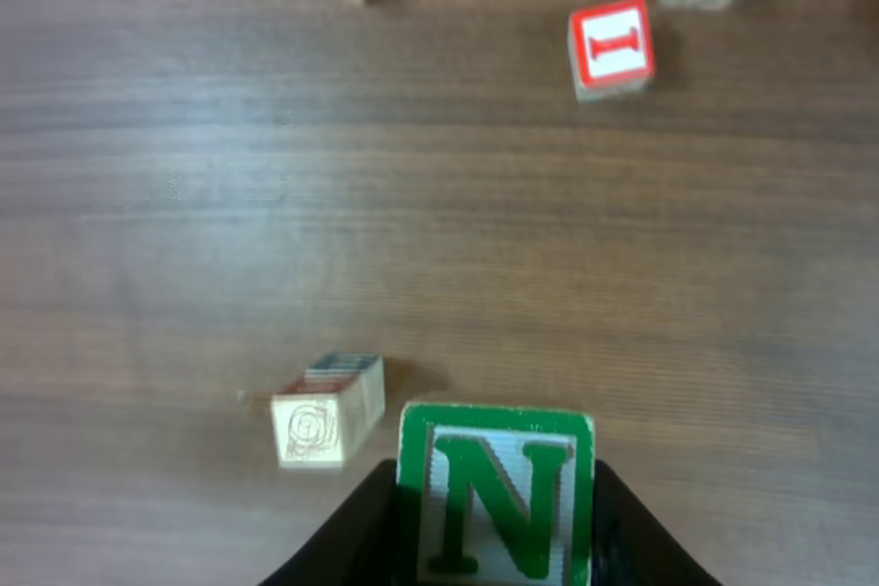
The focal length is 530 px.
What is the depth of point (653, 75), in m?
0.246
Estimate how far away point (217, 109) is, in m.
0.272
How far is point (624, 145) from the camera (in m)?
0.252
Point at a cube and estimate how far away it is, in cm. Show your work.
Position in the image: (607, 34)
Edges: (570, 56), (650, 43)
Size in pixels = √((650 − 570)² + (56 − 43)²) = 81 px
True size ≈ 3.3 cm
Depth = focal length × true size / size in pixels = 530 × 3.3 / 81 = 21.6 cm
